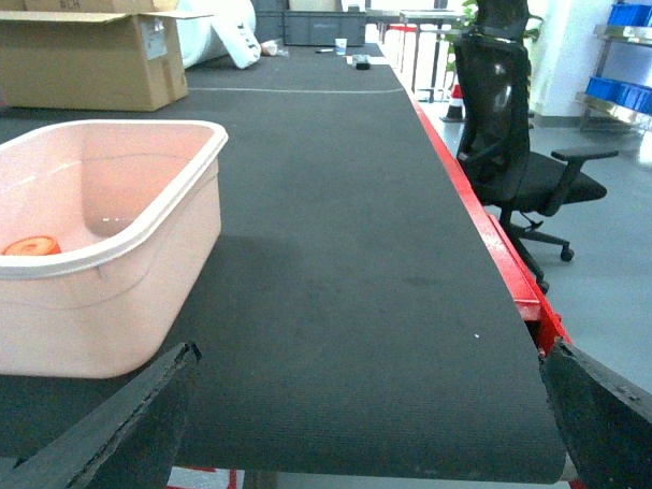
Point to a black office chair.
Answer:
[510, 130]

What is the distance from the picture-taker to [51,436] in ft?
1.151

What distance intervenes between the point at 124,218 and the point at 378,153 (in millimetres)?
542

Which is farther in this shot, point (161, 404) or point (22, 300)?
point (22, 300)

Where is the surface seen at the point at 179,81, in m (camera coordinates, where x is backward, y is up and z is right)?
(-1.378, 0.515, -0.460)

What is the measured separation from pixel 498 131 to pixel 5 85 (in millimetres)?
1614

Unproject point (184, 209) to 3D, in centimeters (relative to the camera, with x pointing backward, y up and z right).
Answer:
(-40.8, 3.3, -13.3)

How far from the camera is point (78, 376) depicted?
36.0 cm

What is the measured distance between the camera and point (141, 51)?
1157 mm

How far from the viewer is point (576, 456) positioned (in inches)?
3.39

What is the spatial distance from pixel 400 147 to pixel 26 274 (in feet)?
2.674

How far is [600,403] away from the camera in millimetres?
78

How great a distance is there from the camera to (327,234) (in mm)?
615

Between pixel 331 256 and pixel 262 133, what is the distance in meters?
0.590

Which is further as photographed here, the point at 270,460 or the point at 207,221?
the point at 207,221

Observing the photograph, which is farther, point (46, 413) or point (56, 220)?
point (56, 220)

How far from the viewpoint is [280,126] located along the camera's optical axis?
1113 mm

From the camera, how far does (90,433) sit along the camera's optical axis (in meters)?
0.072
